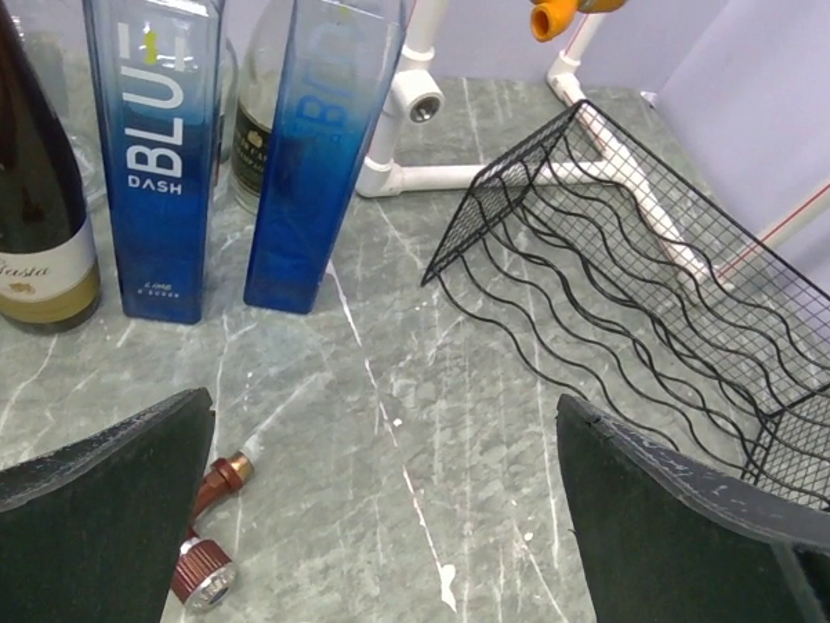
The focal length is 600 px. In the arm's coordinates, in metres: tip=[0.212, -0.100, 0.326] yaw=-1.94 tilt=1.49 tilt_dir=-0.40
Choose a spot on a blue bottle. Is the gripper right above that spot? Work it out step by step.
Blue bottle: at (153, 40)
Spot straight below the gripper: (243, 613)
Offset right in the image ≈ -0.102 m
Offset up in the image ≈ 0.201 m
Image right, in the arm's axes = (cos(yaw), sin(yaw)) = (cos(-1.94), sin(-1.94)) = (-0.361, -0.933)
Image up, in the arm's axes = (-sin(yaw), cos(yaw)) = (0.933, -0.361)
Move = offset right × image right + offset up × image up = -0.102 × (-0.361, -0.933) + 0.201 × (0.933, -0.361) = (0.224, 0.023) m
Target = tip + move = (0.212, -0.100) + (0.224, 0.023) = (0.436, -0.077) m
Length of the move = √(0.224² + 0.023²) = 0.225 m
Lined up (within 0.02 m)? 0.225 ≥ 0.02, so no
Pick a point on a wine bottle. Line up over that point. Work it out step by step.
Wine bottle: at (0, 138)
Spot straight below the gripper: (243, 613)
Offset right in the image ≈ -0.178 m
Offset up in the image ≈ 0.191 m
Image right, in the arm's axes = (cos(yaw), sin(yaw)) = (cos(-1.94), sin(-1.94)) = (-0.361, -0.933)
Image up, in the arm's axes = (-sin(yaw), cos(yaw)) = (0.933, -0.361)
Move = offset right × image right + offset up × image up = -0.178 × (-0.361, -0.933) + 0.191 × (0.933, -0.361) = (0.242, 0.097) m
Target = tip + move = (0.212, -0.100) + (0.242, 0.097) = (0.454, -0.003) m
Length of the move = √(0.242² + 0.097²) = 0.261 m
Lined up before moving (within 0.02 m)? 0.261 ≥ 0.02, so no
